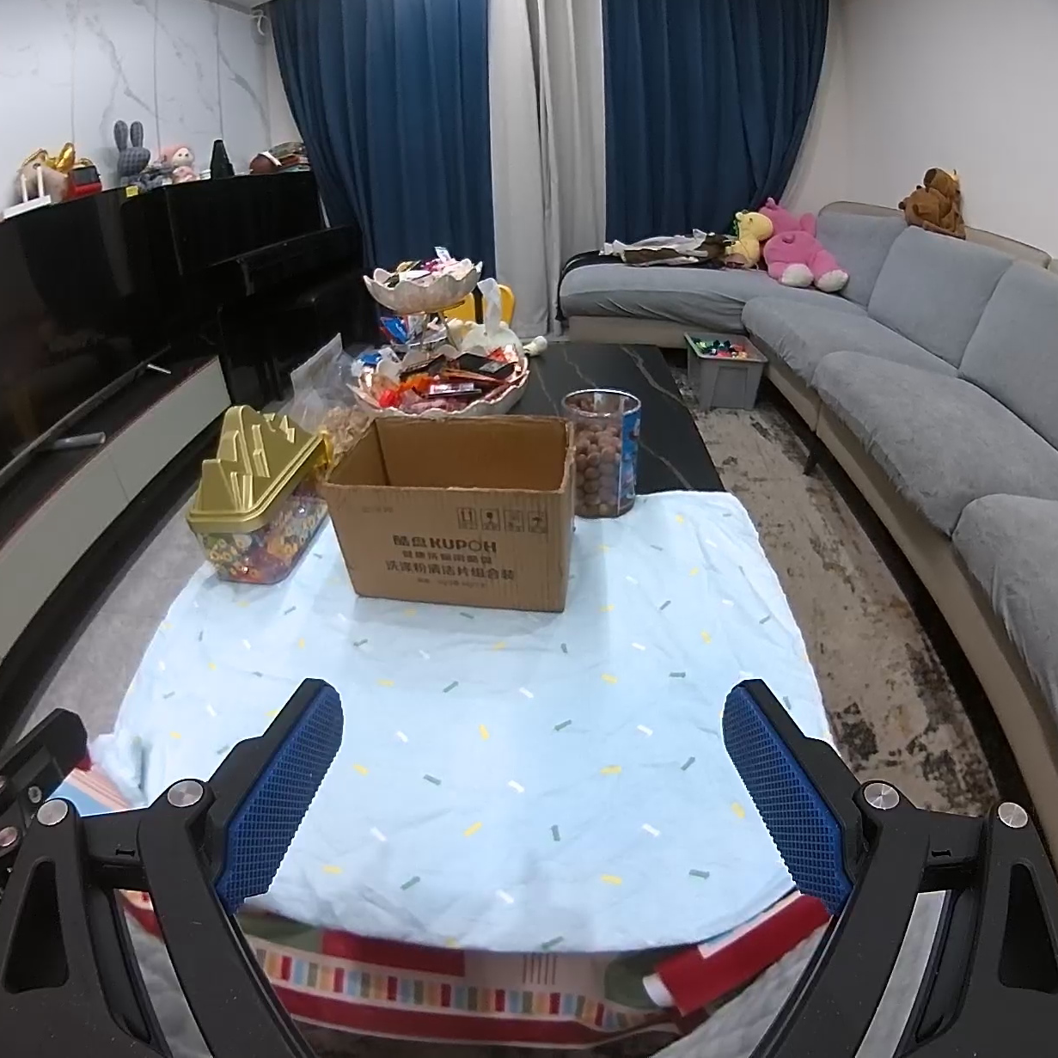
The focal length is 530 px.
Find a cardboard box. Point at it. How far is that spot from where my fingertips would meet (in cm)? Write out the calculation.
Where the fingertips would meet: at (537, 678), depth ≈ 12.9 cm
Cardboard box: at (455, 509), depth ≈ 47.4 cm
Ahead = object depth - fingertip depth = 47.4 - 12.9 = 34.5 cm
Right of the fingertips ≈ -7.0 cm
Down from the fingertips ≈ -5.8 cm
Total distance = √(ahead² + right² + down²) = √(34.5² + (-7.0)² + (-5.8)²) = 35.7 cm
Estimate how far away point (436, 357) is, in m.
0.855
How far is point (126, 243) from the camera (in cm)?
128.2
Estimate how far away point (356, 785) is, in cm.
38.9
